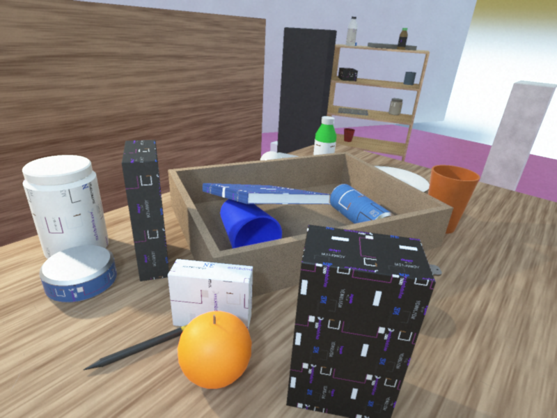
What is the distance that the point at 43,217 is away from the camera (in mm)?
461

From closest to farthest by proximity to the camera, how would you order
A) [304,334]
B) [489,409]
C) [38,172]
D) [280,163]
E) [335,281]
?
[335,281], [304,334], [489,409], [38,172], [280,163]

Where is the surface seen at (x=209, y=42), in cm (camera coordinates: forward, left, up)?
(103.4, 20.3, 49.5)

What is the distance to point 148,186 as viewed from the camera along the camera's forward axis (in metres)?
0.419

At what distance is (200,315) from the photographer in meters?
0.344

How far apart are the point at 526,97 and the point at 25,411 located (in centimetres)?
181.4

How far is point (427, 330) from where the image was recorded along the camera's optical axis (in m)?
0.426

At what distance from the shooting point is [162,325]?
409mm

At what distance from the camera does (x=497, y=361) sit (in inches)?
15.36

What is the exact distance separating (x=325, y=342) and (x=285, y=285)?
7.66 inches

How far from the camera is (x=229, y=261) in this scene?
41.9cm

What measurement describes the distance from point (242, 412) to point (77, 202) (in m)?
0.339

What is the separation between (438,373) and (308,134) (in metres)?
1.571

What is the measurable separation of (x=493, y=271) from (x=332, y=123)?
0.466 meters

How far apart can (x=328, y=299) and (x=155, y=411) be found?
7.76 inches

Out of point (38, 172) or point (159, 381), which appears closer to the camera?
point (159, 381)

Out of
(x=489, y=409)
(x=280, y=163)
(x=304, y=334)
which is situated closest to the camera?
(x=304, y=334)

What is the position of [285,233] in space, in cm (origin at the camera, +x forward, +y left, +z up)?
(60.4, -1.1, -4.3)

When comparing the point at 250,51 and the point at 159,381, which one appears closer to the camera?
the point at 159,381

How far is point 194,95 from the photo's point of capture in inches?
41.58

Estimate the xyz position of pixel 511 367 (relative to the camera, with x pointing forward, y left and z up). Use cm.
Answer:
(38.4, -25.7, -17.5)

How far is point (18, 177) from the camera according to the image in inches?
30.52
